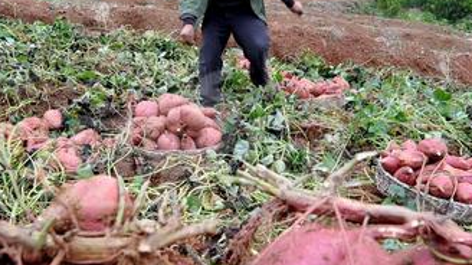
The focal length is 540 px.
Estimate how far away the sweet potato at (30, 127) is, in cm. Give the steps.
Edge pixels: (15, 128), (47, 126)
Actual size: about 21.1 cm
Apparent size = sqrt((47 - 15)^2 + (128 - 126)^2) = 32 px
Distance = focal length * actual size / apparent size = 540 * 21.1 / 32 = 356.1 cm
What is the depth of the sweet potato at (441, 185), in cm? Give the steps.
Edge pixels: (428, 186), (454, 186)
Actual size: about 14.3 cm
Apparent size = 454 - 428 = 26 px
Distance = focal length * actual size / apparent size = 540 * 14.3 / 26 = 297.0 cm
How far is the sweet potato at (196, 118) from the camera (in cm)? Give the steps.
Edge pixels: (180, 119), (214, 119)
Actual size: about 21.7 cm
Apparent size = 214 - 180 = 34 px
Distance = focal length * actual size / apparent size = 540 * 21.7 / 34 = 344.6 cm
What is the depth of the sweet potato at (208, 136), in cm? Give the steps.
Edge pixels: (195, 139), (221, 139)
Actual size: about 16.6 cm
Apparent size = 221 - 195 = 26 px
Distance = focal length * actual size / apparent size = 540 * 16.6 / 26 = 344.8 cm
